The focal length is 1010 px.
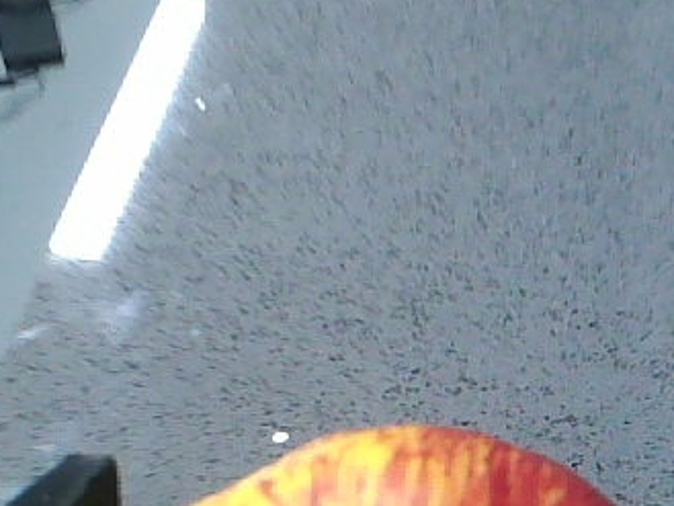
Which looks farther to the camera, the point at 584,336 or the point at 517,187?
the point at 517,187

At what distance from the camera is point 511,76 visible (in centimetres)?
58.0

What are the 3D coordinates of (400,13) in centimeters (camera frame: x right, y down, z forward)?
(3.9, -14.5, 61.5)

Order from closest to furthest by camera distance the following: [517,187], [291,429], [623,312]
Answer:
[291,429] < [623,312] < [517,187]

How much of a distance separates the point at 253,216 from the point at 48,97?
1.400 meters

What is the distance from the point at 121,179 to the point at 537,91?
0.234 metres

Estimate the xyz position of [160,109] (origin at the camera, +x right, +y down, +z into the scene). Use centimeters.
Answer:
(-9.5, -7.7, 55.9)

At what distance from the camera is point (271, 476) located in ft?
0.348

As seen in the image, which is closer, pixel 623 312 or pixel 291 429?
pixel 291 429

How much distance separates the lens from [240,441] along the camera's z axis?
0.432 metres

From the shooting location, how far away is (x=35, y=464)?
1.394 feet

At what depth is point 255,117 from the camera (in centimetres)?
55.6

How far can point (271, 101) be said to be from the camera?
0.565 metres

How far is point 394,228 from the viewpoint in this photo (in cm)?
50.7

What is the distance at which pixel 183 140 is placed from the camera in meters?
0.545

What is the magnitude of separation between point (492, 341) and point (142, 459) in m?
0.164

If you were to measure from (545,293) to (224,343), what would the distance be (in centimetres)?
15.4

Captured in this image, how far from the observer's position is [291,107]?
0.561 metres

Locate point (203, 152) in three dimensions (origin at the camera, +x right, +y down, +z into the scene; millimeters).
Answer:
(-69, -52, 538)

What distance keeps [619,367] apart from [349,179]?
169 mm

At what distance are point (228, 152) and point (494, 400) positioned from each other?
7.77 inches

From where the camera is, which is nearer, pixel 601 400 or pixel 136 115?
pixel 601 400

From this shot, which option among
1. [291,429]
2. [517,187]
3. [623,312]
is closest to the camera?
[291,429]
